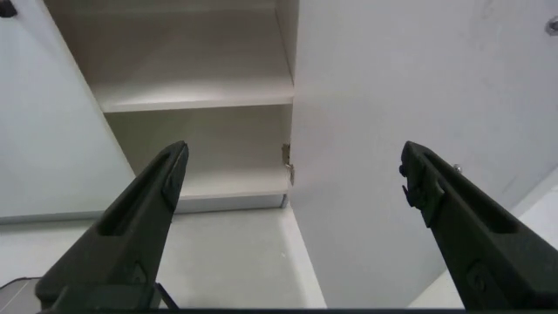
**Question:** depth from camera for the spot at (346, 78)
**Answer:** 0.332 m

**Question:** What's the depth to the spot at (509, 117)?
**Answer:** 0.158 m

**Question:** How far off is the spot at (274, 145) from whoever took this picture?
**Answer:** 0.813 m

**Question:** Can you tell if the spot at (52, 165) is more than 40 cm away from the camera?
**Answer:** yes

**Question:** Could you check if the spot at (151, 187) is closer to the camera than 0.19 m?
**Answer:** yes

